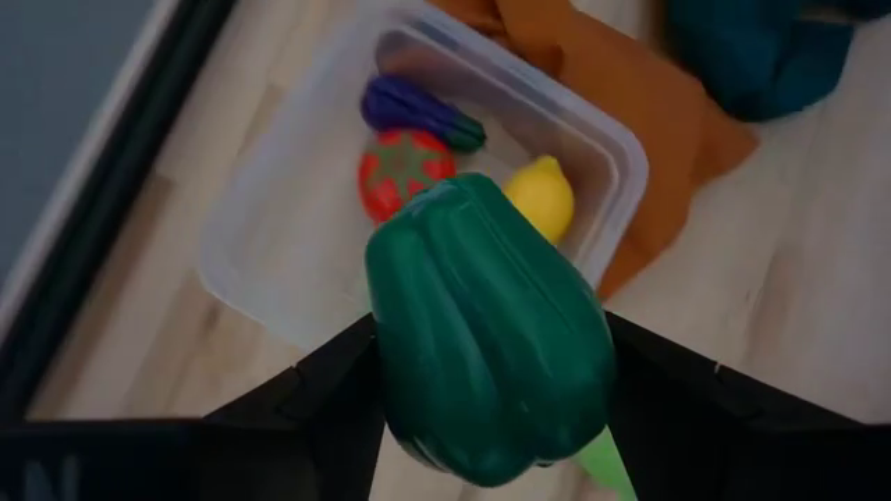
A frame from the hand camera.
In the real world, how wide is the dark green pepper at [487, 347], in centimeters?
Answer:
I'd put it at 3.9 centimeters.
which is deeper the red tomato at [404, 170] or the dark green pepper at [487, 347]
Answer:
The red tomato, I'd say.
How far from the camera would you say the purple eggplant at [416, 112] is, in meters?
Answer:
The camera is 0.246 meters from the purple eggplant at [416, 112].
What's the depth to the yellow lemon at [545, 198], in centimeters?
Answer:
Its depth is about 24.1 centimeters.
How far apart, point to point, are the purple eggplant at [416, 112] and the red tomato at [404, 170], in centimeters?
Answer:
It's about 4.2 centimeters.
